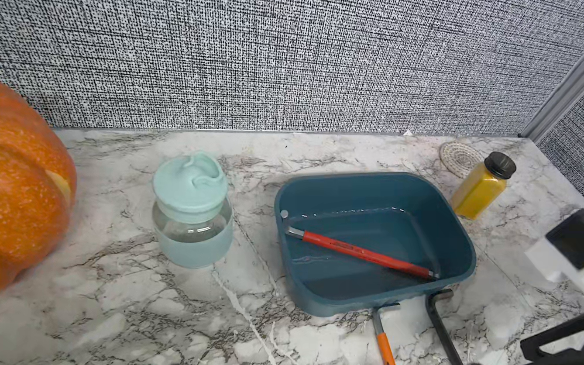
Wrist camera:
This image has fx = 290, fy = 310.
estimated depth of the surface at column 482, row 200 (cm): 42.9
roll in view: no
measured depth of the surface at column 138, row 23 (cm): 41.7
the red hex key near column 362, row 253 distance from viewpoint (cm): 36.7
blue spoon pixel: not in the image
